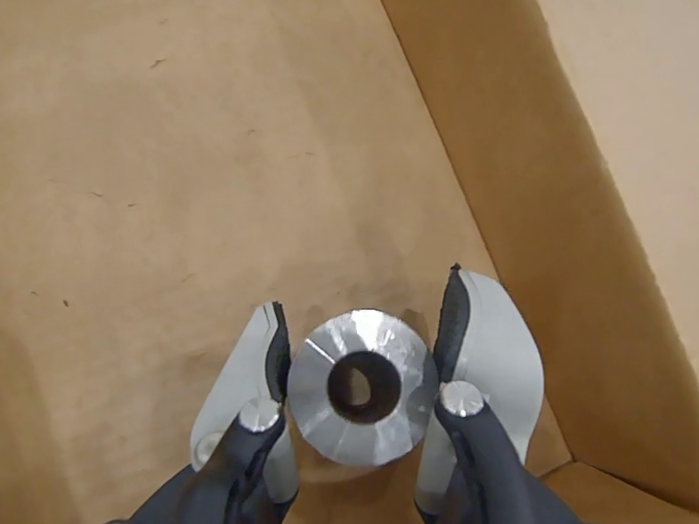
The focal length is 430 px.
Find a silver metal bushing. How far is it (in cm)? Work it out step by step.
Position in the image: (318, 408)
Edge pixels: (348, 466), (373, 309)
Apparent span = √((373 - 348)² + (466 - 309)²) = 159 px
Actual span ≈ 3.9 cm
Distance from the camera = focal length × actual span / apparent span = 430 × 3.9 / 159 = 10.5 cm
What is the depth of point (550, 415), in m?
0.16
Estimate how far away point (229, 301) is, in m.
0.15
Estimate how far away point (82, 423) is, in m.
0.15
